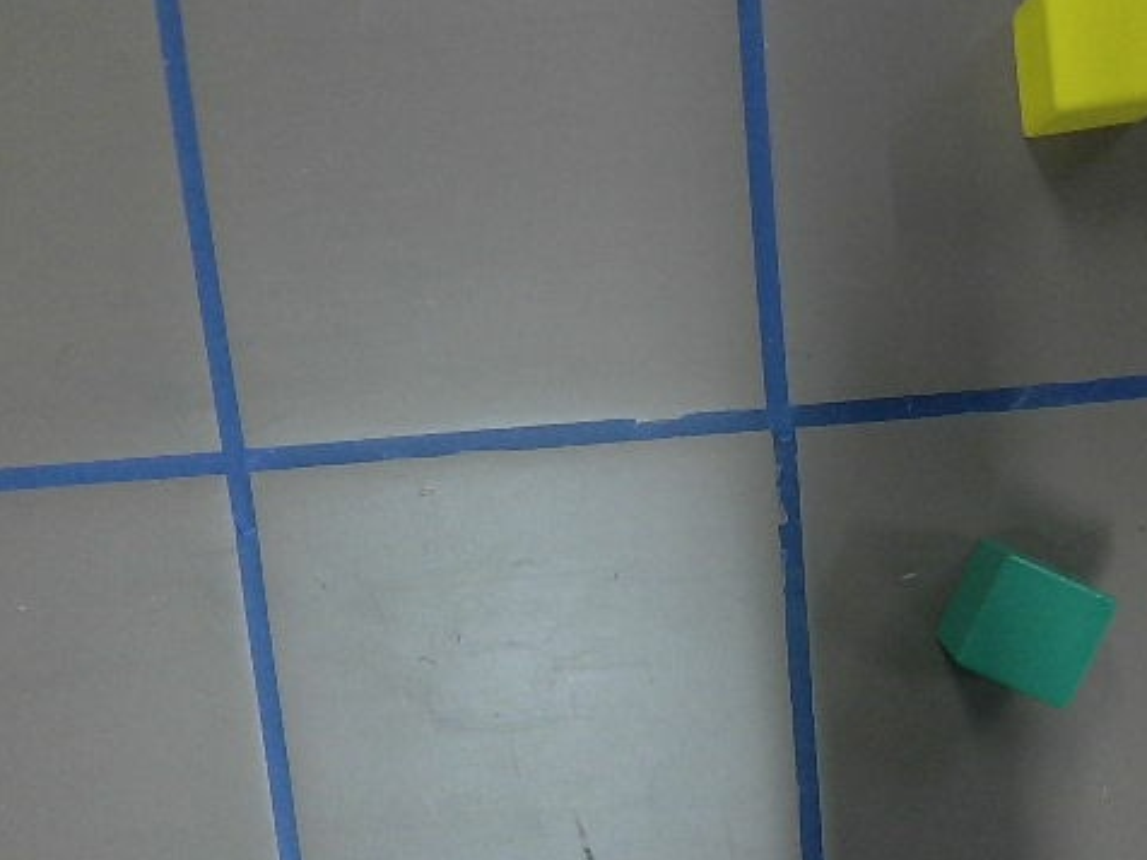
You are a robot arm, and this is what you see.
To reach the horizontal middle of the picture, the green block @ column 1020, row 625 must slide left.
Measured along the camera's axes, the move that sends the yellow block @ column 1095, row 30 to where the green block @ column 1020, row 625 is comes to 0.02 m to the left, 0.22 m down and 0.03 m forward.
